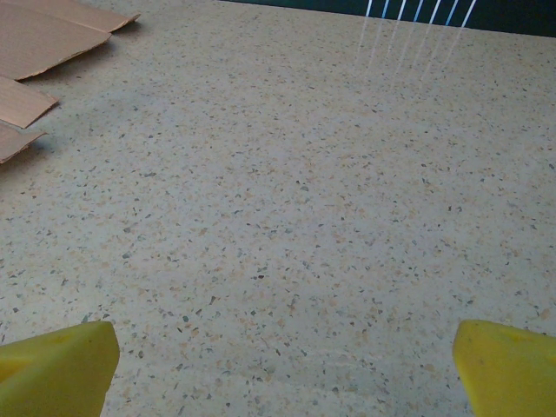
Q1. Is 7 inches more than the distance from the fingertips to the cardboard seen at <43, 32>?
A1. no

